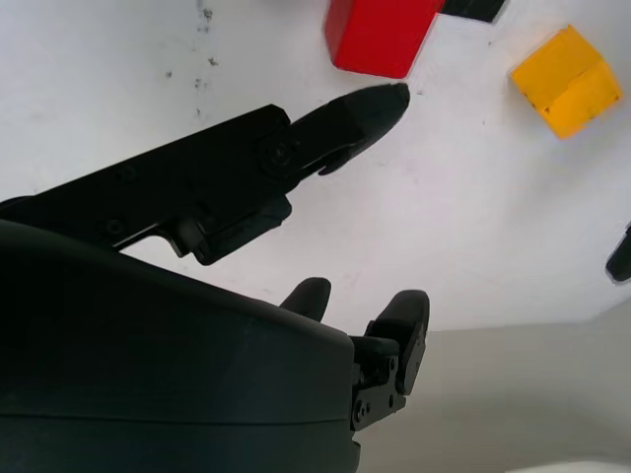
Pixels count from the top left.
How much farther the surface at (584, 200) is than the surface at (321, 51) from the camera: 20.9 cm.
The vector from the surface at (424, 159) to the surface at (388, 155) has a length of 3.8 cm.
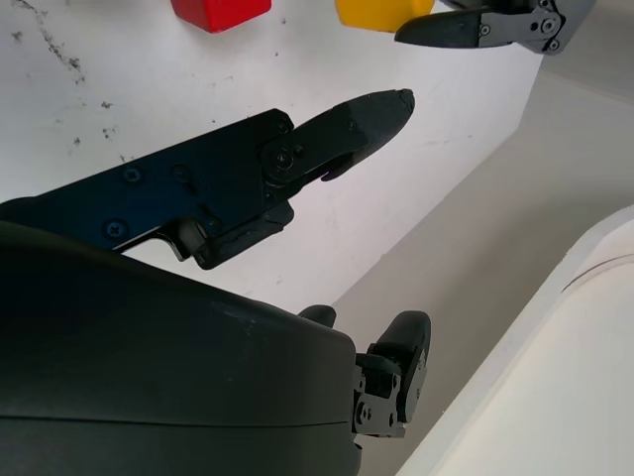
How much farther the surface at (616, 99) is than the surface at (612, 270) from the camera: 22.0 cm.
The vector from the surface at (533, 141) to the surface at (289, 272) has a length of 98.0 cm.
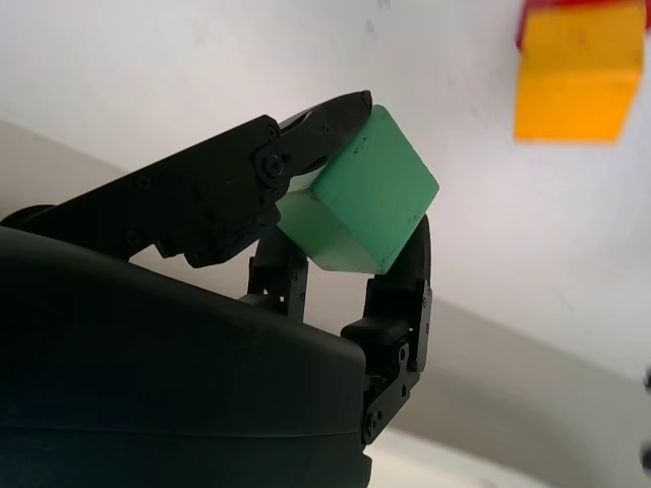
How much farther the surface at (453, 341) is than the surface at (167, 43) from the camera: 56.5 cm.
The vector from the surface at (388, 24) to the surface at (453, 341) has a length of 79.1 cm.
